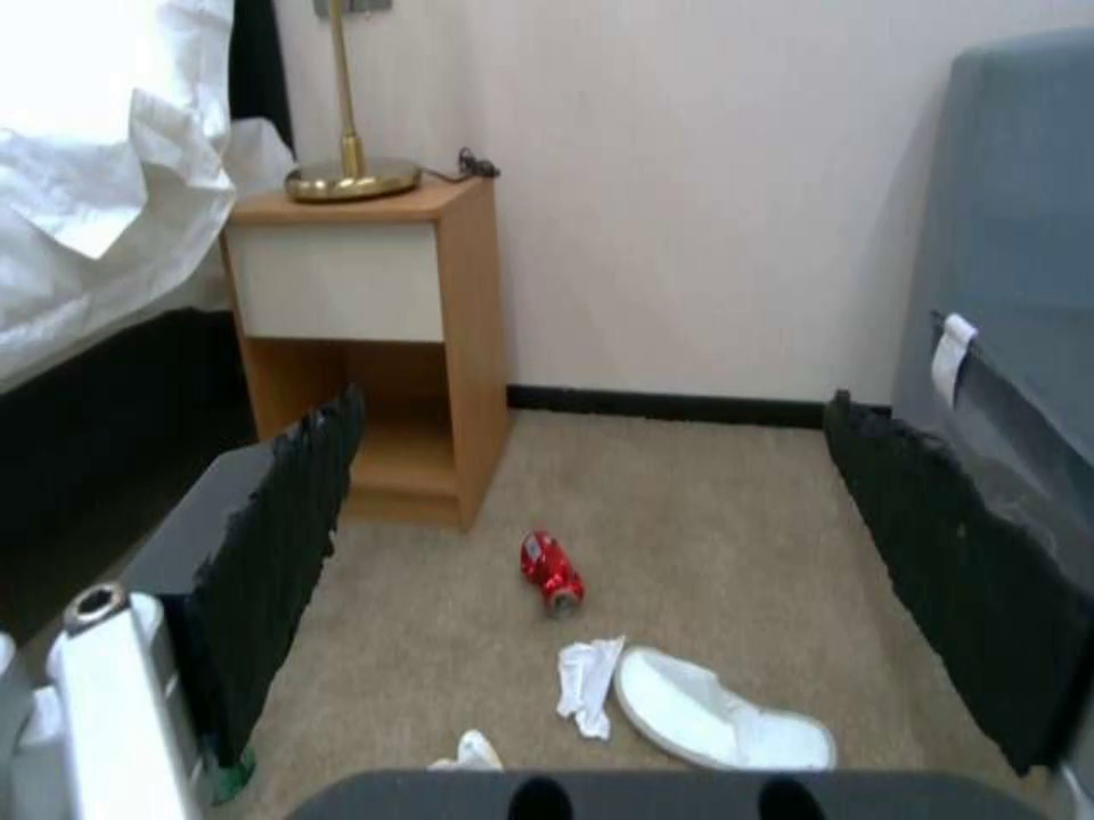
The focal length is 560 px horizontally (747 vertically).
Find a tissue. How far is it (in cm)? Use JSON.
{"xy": [590, 682], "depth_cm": 74.8}
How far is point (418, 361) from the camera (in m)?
1.25
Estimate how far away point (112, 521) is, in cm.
94.2
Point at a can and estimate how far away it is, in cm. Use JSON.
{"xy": [553, 570], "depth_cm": 86.9}
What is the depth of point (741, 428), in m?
1.24
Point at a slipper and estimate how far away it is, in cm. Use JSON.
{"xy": [718, 712], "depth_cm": 67.9}
